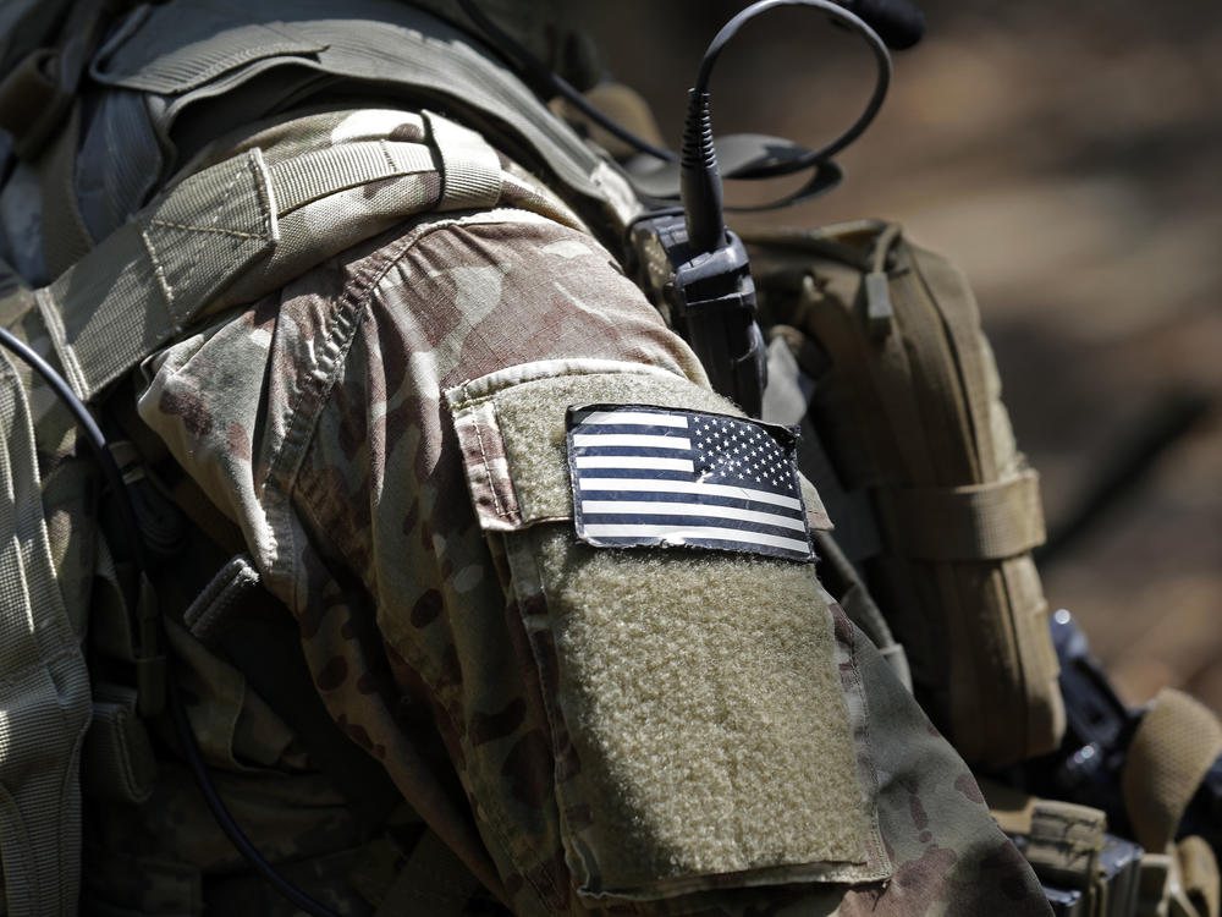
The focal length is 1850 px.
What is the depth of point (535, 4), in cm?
86.1
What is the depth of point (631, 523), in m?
0.617
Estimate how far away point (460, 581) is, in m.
0.627
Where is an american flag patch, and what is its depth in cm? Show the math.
Pixel: (686, 481)
Endpoints: (568, 456), (805, 510)
Size in the image = sqrt((805 - 568)^2 + (510 - 456)^2) = 243 px
Physical size ≈ 8.2 cm
Depth = focal length * physical size / size in the image = 1850 * 8.2 / 243 = 62.4 cm
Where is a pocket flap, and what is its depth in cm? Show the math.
Pixel: (538, 433)
Endpoints: (461, 444), (739, 411)
Size in the image = sqrt((739 - 461)^2 + (444 - 411)^2) = 280 px
Physical size ≈ 9.5 cm
Depth = focal length * physical size / size in the image = 1850 * 9.5 / 280 = 62.8 cm
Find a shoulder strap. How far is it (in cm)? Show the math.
Pixel: (248, 239)
Endpoints: (47, 327), (479, 139)
Size in the image = sqrt((479 - 47)^2 + (327 - 139)^2) = 471 px
Physical size ≈ 17.6 cm
Depth = focal length * physical size / size in the image = 1850 * 17.6 / 471 = 69.1 cm
